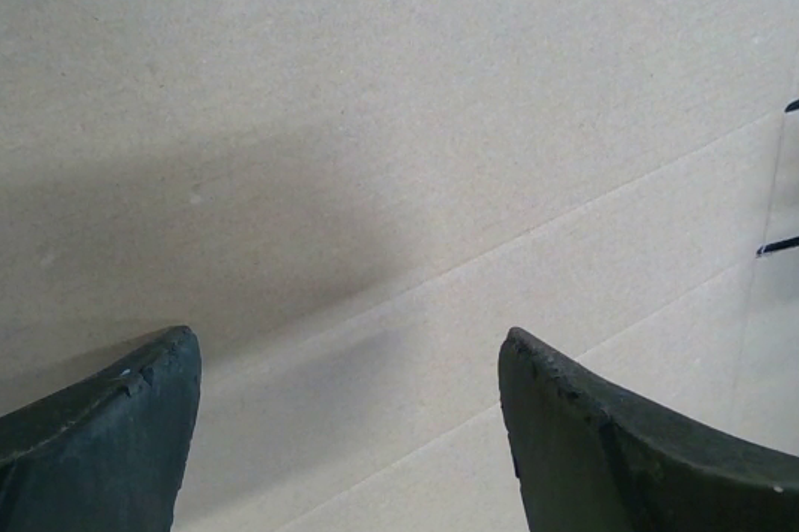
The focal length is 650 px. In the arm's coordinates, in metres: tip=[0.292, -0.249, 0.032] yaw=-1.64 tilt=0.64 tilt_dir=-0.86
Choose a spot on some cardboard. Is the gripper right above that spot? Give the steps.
Cardboard: at (351, 132)
Where the gripper would land: (316, 307)
Error right in the picture ≈ 0.010 m
Error up in the picture ≈ 0.044 m
Picture right, in the arm's axes = (cos(yaw), sin(yaw)) = (cos(-1.64), sin(-1.64)) = (-0.069, -0.998)
Picture up, in the arm's axes = (-sin(yaw), cos(yaw)) = (0.998, -0.069)
Move = error right · picture right + error up · picture up = 0.010 · (-0.069, -0.998) + 0.044 · (0.998, -0.069) = (0.043, -0.013) m
New position = tip + move = (0.292, -0.249) + (0.043, -0.013) = (0.335, -0.262) m
Distance to move = √(0.043² + (-0.013)²) = 0.045 m
Lined up (within 0.02 m)? 0.045 ≥ 0.02, so no
